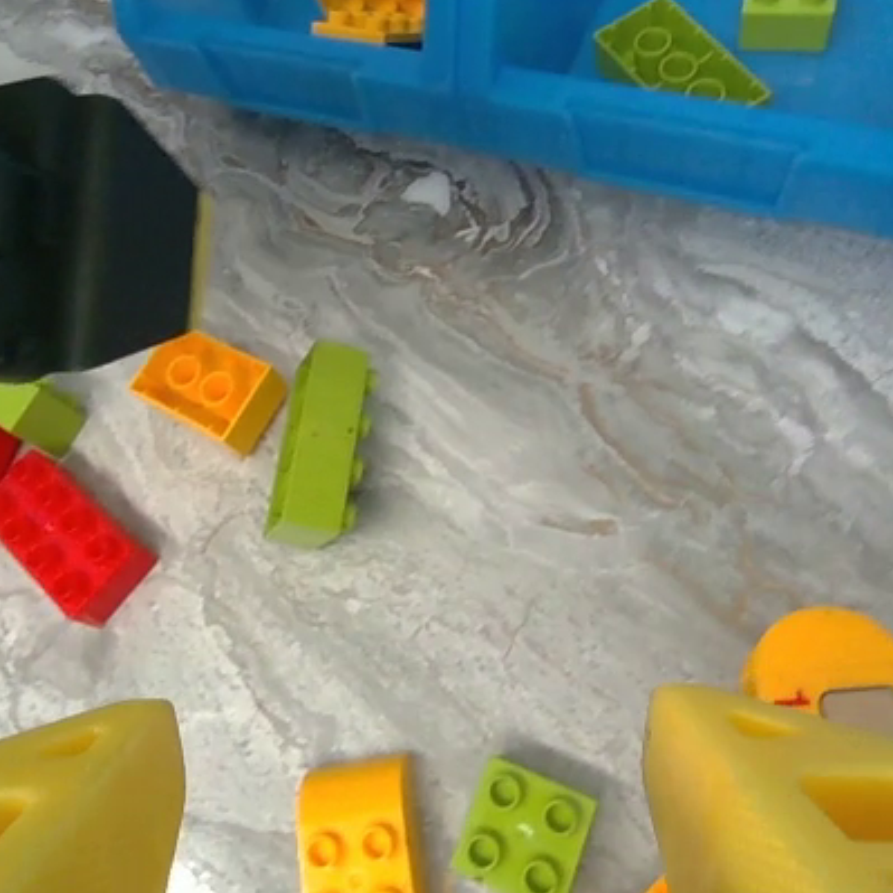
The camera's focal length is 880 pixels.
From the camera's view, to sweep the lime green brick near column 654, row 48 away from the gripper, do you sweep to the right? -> yes
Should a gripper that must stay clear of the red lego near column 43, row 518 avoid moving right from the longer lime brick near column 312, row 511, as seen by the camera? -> no
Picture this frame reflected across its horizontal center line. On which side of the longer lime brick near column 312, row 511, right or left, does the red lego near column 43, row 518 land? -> left
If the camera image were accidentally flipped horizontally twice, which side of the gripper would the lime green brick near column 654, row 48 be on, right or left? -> right
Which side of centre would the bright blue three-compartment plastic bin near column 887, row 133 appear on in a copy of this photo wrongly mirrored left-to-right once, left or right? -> left
